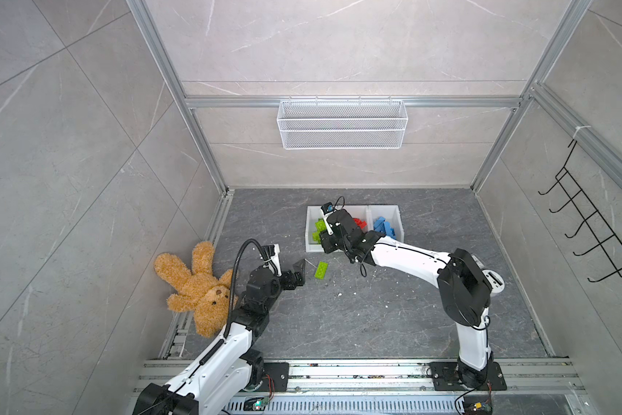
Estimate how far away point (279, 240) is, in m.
1.054
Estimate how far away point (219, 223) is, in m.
1.131
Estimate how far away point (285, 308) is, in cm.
88.1
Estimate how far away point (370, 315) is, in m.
0.863
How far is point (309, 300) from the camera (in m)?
0.897
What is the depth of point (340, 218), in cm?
67.9
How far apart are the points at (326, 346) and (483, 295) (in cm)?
49.5
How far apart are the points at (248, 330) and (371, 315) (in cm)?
42.3
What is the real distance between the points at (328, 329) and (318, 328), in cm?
3.4
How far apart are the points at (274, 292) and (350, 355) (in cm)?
30.4
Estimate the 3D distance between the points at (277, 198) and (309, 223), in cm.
27.5
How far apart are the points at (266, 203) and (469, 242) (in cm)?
86.5
